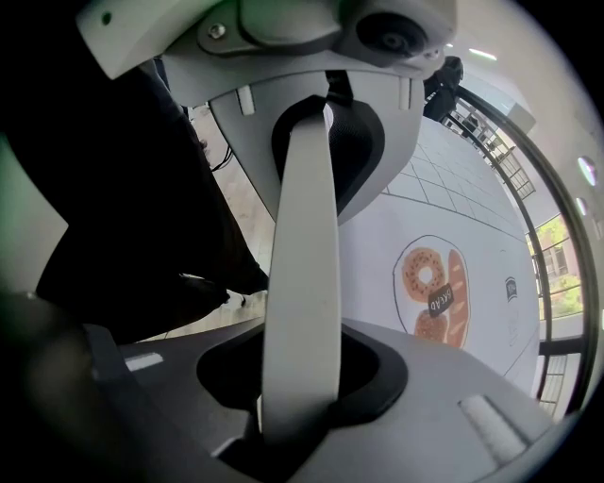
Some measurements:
depth of pixel column 412, row 310 (centimetres): 10.6
depth of pixel column 415, row 174 (centimetres): 17.6
depth of pixel column 344, row 282 (centimetres): 11.8
